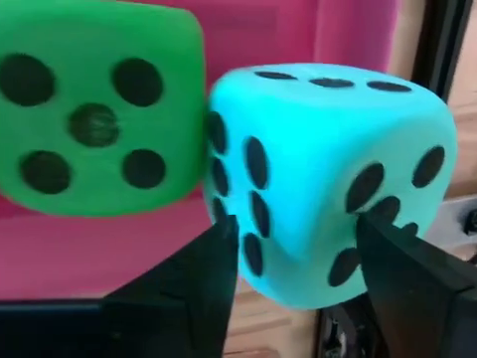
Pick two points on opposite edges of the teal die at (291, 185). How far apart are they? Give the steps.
Real span ~ 9.7 cm
Opposite edges: (206, 180), (443, 194)
Span in pixels = sqrt((443 - 206)**2 + (194 - 180)**2) = 237 px
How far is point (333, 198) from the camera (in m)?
0.096
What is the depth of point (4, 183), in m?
0.115
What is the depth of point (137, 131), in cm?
12.2
